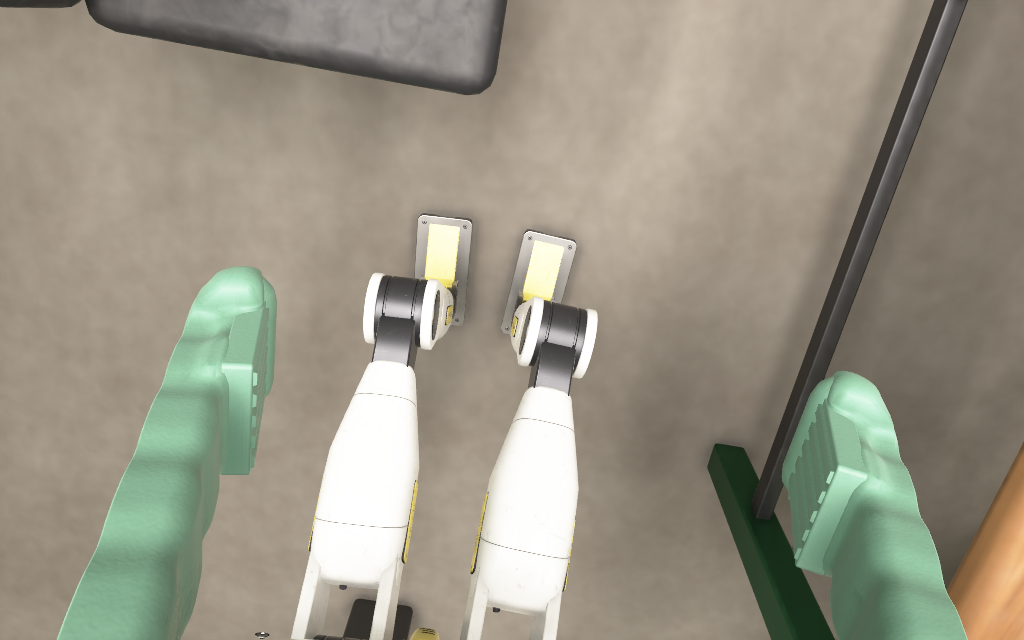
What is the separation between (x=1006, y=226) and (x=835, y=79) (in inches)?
17.94

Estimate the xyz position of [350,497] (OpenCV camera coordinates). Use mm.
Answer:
(-176, 193, 792)

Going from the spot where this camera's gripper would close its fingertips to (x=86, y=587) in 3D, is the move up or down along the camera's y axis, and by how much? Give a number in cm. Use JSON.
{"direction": "down", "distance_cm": 1.7}

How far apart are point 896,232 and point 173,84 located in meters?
1.397

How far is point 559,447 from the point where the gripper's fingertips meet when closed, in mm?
691

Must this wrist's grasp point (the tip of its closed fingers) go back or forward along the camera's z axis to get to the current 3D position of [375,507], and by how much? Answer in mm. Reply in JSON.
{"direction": "forward", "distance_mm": 614}

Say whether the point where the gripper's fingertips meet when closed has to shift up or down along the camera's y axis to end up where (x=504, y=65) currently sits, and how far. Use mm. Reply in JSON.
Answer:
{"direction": "up", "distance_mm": 473}

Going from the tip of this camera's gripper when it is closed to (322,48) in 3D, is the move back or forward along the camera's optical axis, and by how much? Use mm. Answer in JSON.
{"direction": "forward", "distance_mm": 636}

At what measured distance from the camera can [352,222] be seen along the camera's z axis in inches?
56.54

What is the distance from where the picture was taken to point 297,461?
5.439 feet

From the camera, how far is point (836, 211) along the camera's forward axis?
1.395 m

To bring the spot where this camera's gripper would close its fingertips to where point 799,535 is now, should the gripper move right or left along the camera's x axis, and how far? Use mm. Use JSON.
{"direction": "right", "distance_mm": 53}

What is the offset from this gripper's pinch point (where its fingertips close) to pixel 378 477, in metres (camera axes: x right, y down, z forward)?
(-0.154, 0.160, 0.627)

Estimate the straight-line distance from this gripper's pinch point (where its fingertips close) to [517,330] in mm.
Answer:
907

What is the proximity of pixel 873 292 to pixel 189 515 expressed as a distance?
5.114ft

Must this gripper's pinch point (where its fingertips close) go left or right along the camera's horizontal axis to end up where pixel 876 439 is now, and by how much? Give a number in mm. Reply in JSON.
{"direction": "right", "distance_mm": 70}

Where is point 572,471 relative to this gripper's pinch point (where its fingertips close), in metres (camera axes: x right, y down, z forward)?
(0.064, 0.162, 0.668)

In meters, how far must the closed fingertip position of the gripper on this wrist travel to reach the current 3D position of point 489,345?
1.355

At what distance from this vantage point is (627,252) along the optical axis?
1.441 meters

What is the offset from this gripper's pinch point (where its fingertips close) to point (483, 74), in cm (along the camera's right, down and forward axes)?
(-3.9, -29.2, 64.7)
